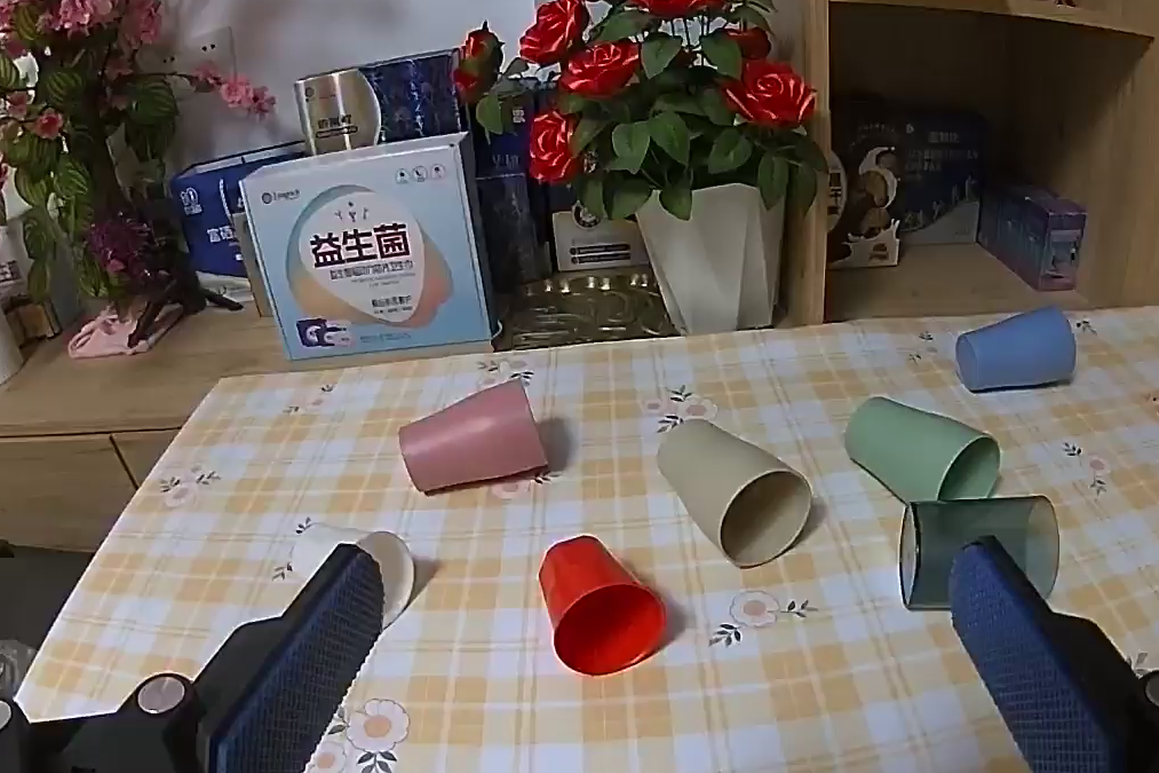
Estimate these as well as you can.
If the camera focused exactly on the green cup near (930, 458), would the white vase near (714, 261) be blurred because it lies behind the focus or in front of the focus?
Behind the focus
Should the camera swing left or right to bring the green cup near (930, 458) toward the centre of the view?
Right
If an ultrasonic sensor beside the lens pinged both, which echo would return first: the white vase or the green cup near (930, 458)?
The green cup
If someone viewed this photo upside down, would the beige cup near (714, 483) look higher than the red cup near (606, 618) to them?
No
If this photo were flipped vertically, top to bottom, would the blue cup near (1025, 349) be on the left or right side of the white vase?
Right
If someone behind the camera can't find the beige cup near (714, 483), should I say check to the right or left of the green cup near (930, 458)?
Left
